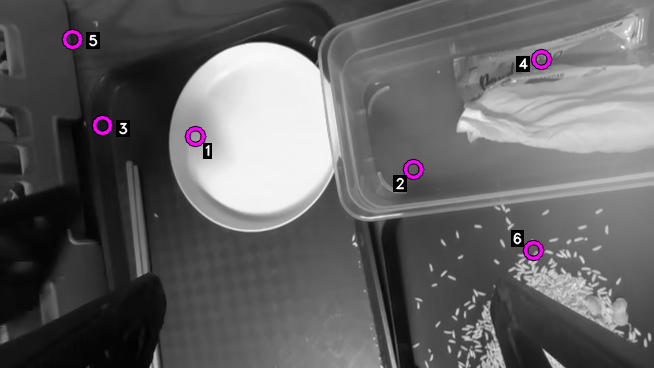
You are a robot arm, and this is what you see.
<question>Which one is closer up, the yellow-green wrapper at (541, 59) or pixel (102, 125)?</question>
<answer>The yellow-green wrapper at (541, 59)</answer>
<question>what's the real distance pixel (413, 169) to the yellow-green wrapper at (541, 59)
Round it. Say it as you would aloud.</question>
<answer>Thirteen centimetres</answer>
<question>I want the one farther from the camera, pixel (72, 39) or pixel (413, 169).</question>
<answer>Pixel (72, 39)</answer>
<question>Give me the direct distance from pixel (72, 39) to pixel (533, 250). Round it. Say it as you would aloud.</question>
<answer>Fifty-seven centimetres</answer>
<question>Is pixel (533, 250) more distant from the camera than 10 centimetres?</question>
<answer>Yep</answer>
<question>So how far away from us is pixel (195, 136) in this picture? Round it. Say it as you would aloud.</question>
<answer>Thirty-six centimetres</answer>
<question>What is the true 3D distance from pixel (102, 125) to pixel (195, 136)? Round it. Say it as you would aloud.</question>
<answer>Fourteen centimetres</answer>
